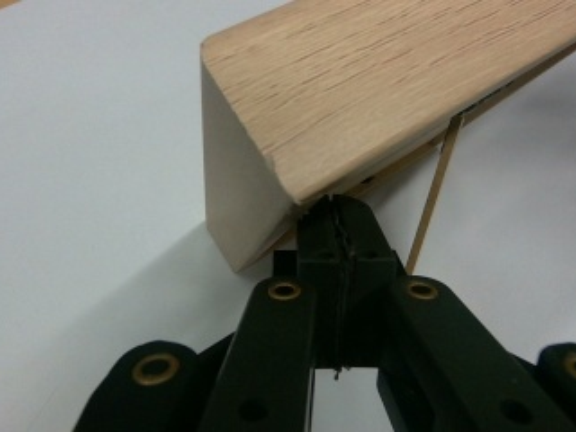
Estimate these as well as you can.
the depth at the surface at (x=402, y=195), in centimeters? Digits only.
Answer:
18.3
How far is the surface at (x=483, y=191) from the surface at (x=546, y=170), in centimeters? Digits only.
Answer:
3.6
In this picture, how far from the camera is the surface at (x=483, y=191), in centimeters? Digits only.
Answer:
18.3
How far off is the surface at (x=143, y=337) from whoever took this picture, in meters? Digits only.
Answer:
0.153
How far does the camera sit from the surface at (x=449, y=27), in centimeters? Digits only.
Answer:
8.3
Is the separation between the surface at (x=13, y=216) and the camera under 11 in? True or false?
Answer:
true
